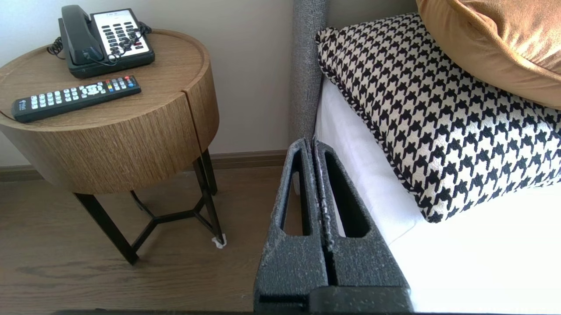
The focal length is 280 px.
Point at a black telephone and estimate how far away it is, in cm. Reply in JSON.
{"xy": [104, 42], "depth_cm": 56.8}
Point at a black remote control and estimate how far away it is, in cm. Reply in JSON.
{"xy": [36, 107], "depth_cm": 43.8}
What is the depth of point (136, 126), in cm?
46.0
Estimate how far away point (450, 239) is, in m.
0.319
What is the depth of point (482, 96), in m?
0.330
